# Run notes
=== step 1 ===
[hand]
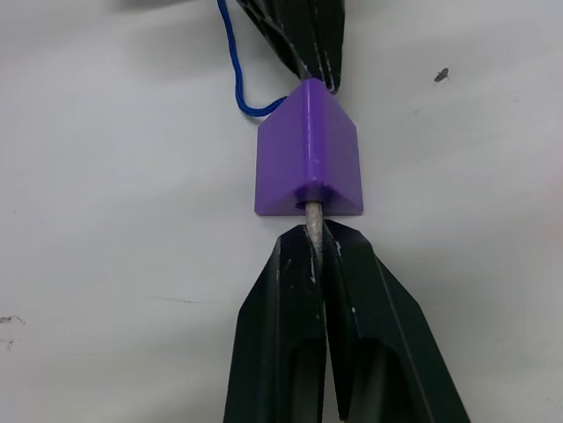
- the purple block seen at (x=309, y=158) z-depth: 8.5cm
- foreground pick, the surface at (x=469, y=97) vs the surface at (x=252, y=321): the surface at (x=252, y=321)
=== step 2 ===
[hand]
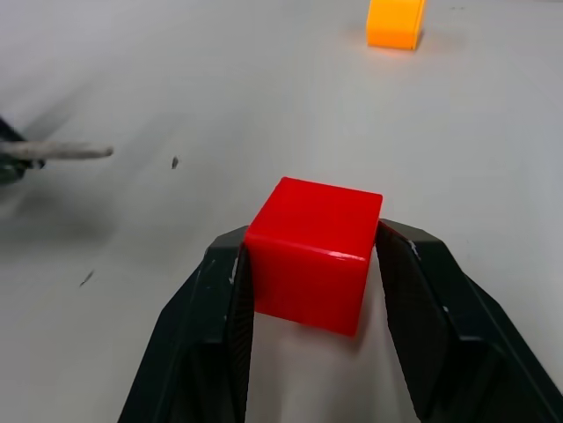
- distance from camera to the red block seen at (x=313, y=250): 7.8cm
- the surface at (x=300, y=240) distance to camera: 8.0cm
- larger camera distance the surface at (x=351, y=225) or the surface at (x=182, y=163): the surface at (x=182, y=163)
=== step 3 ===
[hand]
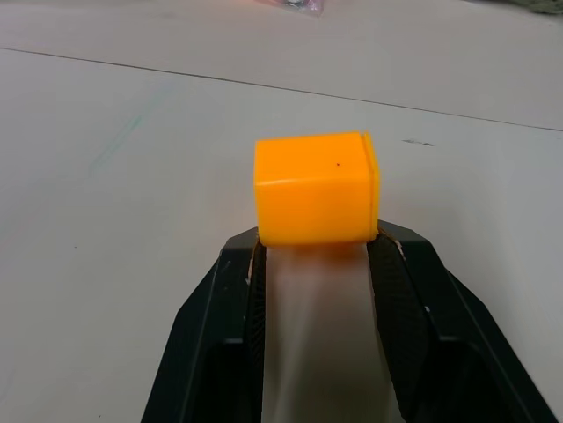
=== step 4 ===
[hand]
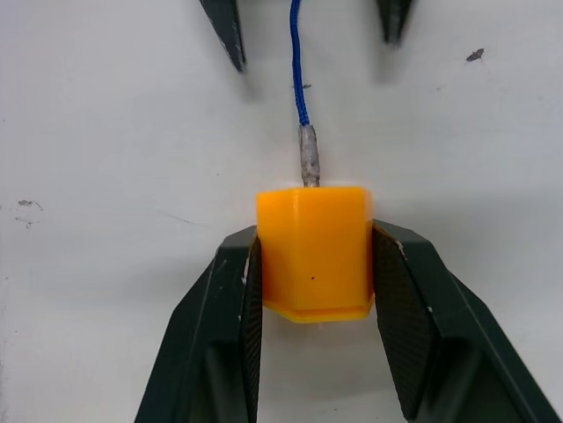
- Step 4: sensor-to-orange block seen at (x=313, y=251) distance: 8.2cm
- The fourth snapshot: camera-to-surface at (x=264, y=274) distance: 8.8cm
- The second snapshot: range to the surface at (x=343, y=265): 7.7cm
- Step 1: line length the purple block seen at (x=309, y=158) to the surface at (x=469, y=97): 7.2cm
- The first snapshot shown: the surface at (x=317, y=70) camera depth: 9.1cm
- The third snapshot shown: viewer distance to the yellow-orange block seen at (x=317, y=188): 8.1cm
